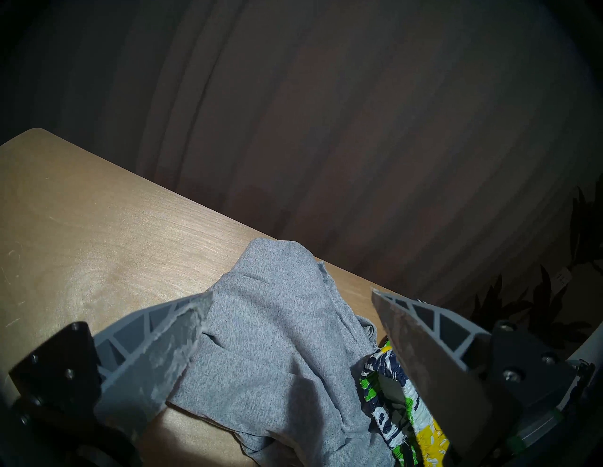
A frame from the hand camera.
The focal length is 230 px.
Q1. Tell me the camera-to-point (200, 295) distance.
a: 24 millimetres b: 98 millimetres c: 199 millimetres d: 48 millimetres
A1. b

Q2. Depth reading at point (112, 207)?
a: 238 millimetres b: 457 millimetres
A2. a

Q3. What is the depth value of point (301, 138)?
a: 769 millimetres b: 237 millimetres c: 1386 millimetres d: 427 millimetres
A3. a

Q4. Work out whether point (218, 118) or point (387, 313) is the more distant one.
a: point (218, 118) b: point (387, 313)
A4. a

